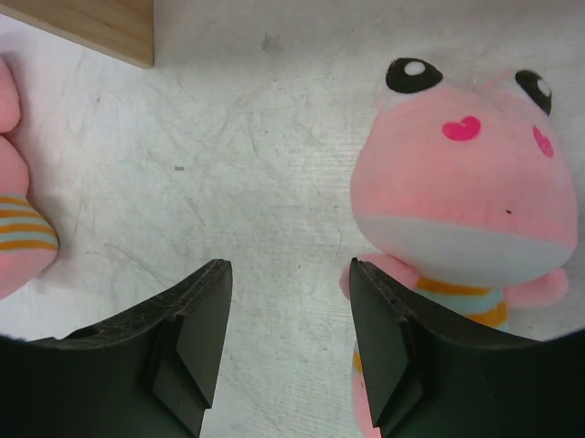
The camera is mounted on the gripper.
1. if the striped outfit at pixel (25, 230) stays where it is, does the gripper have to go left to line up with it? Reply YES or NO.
YES.
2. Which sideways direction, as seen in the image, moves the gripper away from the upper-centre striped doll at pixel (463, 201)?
Left.
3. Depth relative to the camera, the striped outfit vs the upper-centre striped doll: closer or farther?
Farther.
